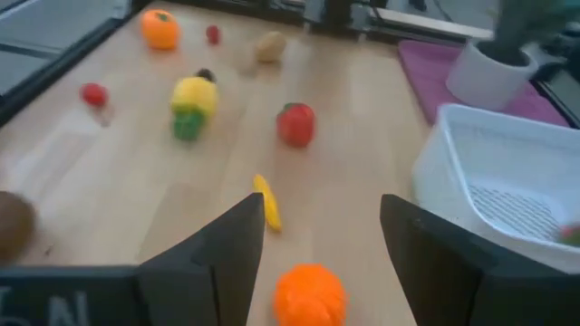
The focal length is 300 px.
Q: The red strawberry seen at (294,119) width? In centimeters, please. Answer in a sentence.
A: The red strawberry seen at (294,119) is roughly 4.1 centimeters across.
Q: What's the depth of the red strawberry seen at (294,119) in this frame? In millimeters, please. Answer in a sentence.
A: The red strawberry seen at (294,119) lies at roughly 326 millimeters from the camera.
